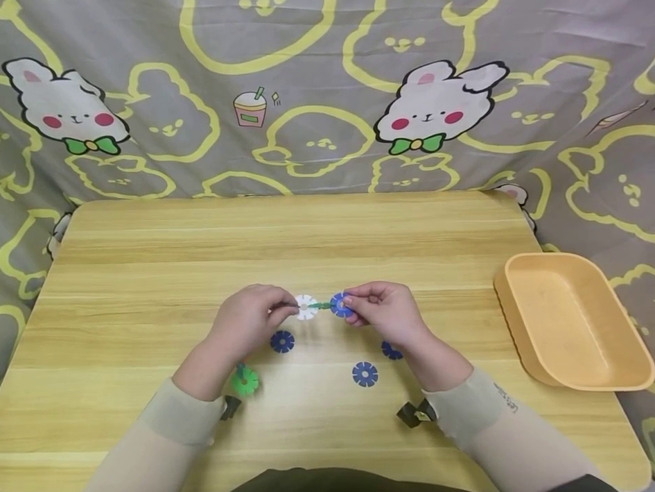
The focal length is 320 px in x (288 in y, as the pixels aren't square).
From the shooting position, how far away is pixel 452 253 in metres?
0.685

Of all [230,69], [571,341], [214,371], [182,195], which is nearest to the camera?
[214,371]

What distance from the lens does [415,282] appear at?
2.102ft

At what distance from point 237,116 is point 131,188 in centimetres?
32.4

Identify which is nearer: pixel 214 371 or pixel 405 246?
pixel 214 371

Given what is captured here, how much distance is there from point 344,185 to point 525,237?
1.291 feet

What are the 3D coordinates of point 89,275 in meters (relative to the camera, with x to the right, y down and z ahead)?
(-0.474, 0.064, 0.594)

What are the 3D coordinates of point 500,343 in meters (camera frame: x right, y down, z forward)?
(0.294, 0.185, 0.587)

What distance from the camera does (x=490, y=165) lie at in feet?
2.309

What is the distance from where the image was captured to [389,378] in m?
0.546

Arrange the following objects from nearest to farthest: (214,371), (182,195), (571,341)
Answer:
(214,371) → (571,341) → (182,195)

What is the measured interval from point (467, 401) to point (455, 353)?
2.28 inches

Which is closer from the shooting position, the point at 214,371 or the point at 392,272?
the point at 214,371

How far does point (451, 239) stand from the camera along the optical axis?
70.7cm

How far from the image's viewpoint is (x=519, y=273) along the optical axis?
0.600m

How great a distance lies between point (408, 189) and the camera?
30.05 inches

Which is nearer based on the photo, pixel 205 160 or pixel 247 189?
pixel 205 160

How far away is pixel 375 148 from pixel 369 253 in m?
0.231

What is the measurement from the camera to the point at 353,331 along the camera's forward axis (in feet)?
1.931

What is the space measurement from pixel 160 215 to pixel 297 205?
31.0 cm

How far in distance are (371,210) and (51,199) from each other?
682 millimetres

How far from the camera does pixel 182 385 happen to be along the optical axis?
1.179ft

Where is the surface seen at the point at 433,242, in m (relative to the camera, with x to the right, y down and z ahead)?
(0.218, -0.008, 0.700)
